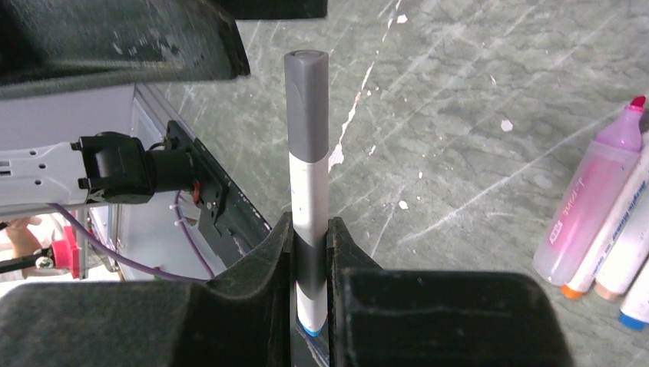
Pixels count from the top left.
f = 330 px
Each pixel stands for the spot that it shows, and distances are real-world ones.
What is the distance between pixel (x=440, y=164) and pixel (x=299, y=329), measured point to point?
0.247 metres

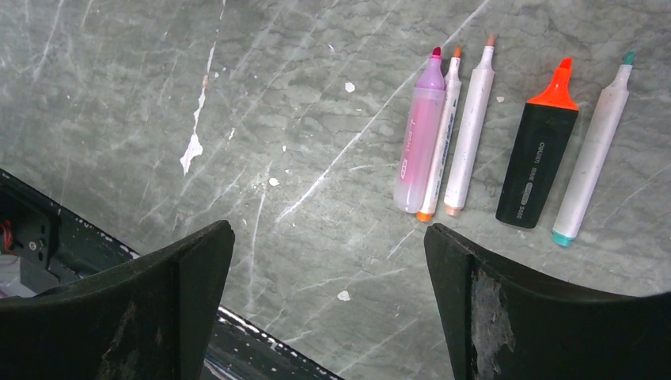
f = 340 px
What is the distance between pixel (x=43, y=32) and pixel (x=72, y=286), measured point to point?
0.366 metres

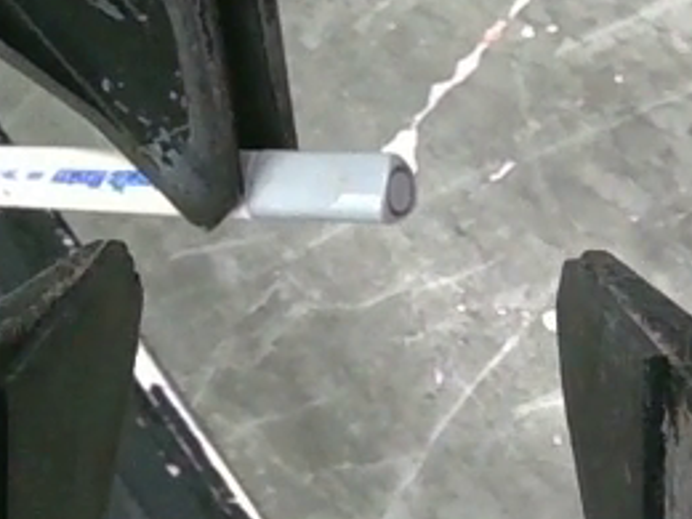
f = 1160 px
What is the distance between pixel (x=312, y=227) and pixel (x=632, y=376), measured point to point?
0.330 metres

